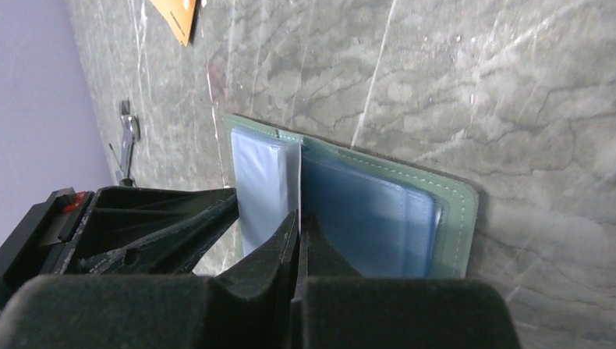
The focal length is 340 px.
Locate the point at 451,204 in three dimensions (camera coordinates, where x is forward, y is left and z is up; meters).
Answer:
(0.110, -0.047, -0.010)

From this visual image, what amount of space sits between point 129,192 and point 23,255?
0.213ft

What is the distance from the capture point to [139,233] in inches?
7.36

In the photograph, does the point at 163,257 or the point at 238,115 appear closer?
the point at 163,257

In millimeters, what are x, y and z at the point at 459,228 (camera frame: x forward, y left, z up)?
(110, -50, -18)

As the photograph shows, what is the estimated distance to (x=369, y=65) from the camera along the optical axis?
0.124 meters

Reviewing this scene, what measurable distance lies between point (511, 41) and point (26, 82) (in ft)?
2.404

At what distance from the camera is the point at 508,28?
3.41 inches

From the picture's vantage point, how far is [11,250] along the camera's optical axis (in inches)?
5.73

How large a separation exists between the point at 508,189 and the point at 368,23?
0.073 metres

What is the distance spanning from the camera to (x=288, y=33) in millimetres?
154

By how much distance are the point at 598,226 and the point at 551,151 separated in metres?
0.021

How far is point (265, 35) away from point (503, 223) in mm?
134

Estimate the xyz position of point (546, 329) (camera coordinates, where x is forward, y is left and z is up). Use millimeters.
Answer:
(98, -71, -46)

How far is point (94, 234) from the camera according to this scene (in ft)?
0.572

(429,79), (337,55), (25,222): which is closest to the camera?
(429,79)

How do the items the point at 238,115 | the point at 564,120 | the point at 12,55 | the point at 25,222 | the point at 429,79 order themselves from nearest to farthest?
the point at 564,120
the point at 429,79
the point at 25,222
the point at 238,115
the point at 12,55

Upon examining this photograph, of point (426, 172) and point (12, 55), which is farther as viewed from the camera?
point (12, 55)

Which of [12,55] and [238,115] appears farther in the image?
[12,55]

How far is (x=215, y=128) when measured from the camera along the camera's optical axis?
0.785 feet

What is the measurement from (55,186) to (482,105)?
752 millimetres

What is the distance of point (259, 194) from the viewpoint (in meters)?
0.193

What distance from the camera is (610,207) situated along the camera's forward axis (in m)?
0.079
